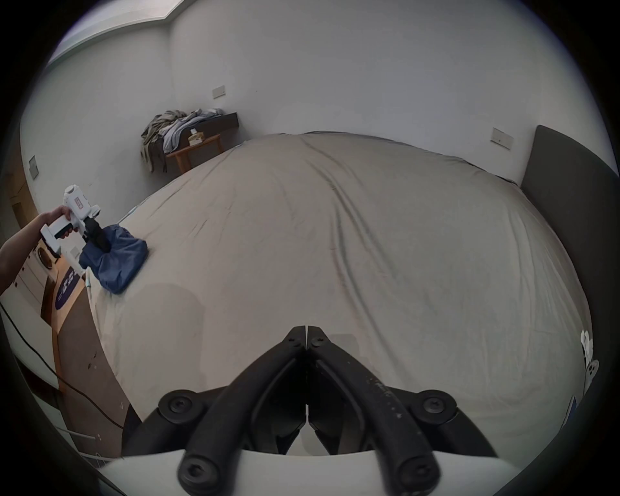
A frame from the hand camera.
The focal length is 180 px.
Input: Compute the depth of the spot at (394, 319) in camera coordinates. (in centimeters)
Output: 22.7 centimetres.
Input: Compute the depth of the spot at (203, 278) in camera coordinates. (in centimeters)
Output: 29.9 centimetres.
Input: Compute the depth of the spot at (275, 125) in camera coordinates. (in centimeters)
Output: 123.4 centimetres.
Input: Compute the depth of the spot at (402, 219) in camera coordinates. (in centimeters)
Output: 38.5 centimetres.
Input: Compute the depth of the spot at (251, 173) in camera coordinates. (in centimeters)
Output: 64.1 centimetres.
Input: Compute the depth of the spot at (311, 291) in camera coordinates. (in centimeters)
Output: 27.2 centimetres.
